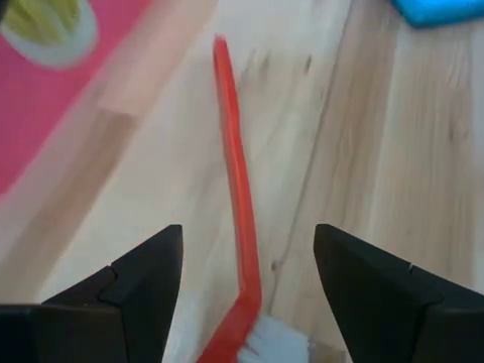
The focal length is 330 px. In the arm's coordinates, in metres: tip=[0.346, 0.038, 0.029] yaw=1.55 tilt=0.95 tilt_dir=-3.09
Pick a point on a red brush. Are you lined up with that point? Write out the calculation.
Red brush: pixel (239, 202)
Spot straight below the gripper: (254, 277)
Offset right in the image ~ -0.005 m
Offset up in the image ~ 0.037 m
Image right, in the arm's axes = (cos(yaw), sin(yaw)) = (cos(1.55), sin(1.55)) = (0.021, 1.000)
Image up, in the arm's axes = (-sin(yaw), cos(yaw)) = (-1.000, 0.021)
Move = offset right * image right + offset up * image up = -0.005 * (0.021, 1.000) + 0.037 * (-1.000, 0.021) = (-0.037, -0.004) m
Goal = tip + move = (0.346, 0.038) + (-0.037, -0.004) = (0.309, 0.034) m
Length of the move = sqrt((-0.037)**2 + (-0.004)**2) = 0.037 m
Lined up (within 0.02 m)? 0.037 >= 0.02, so no
